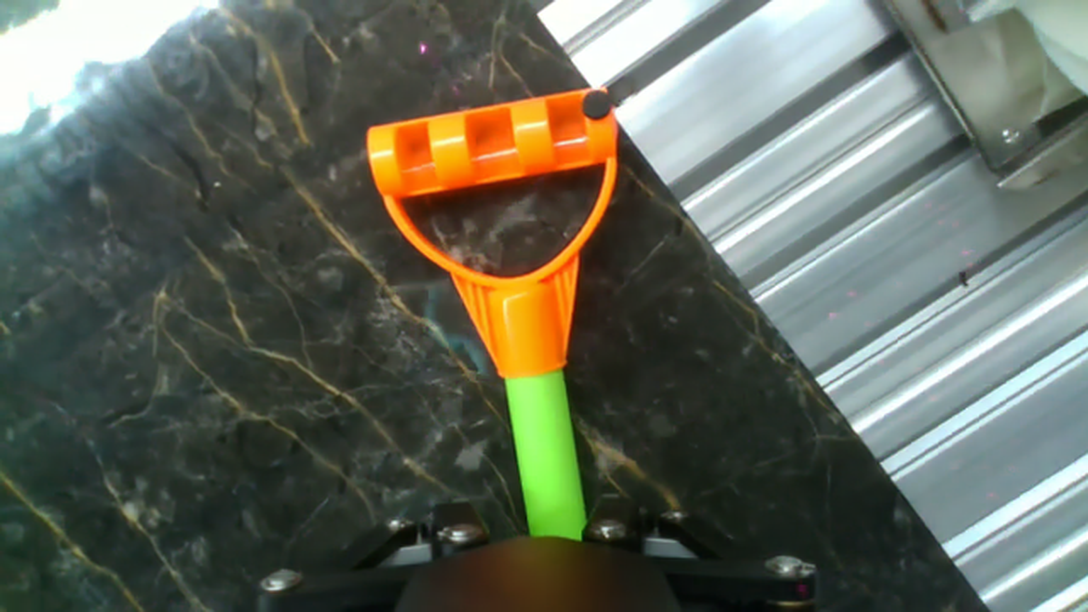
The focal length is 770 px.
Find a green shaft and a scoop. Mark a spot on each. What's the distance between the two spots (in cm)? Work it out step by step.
Green shaft: at (534, 393), depth: about 24.4 cm
Scoop: at (546, 135), depth: about 23.8 cm
Difference across the image: about 8.1 cm
Depth difference = 24.4 - 23.8 = 0.6 cm
Total distance = sqrt(difference across the image^2 + depth difference^2) = sqrt(8.1^2 + 0.6^2) = 8.1 cm
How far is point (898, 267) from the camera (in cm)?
26.3
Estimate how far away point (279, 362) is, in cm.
26.7
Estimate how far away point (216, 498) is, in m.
0.27
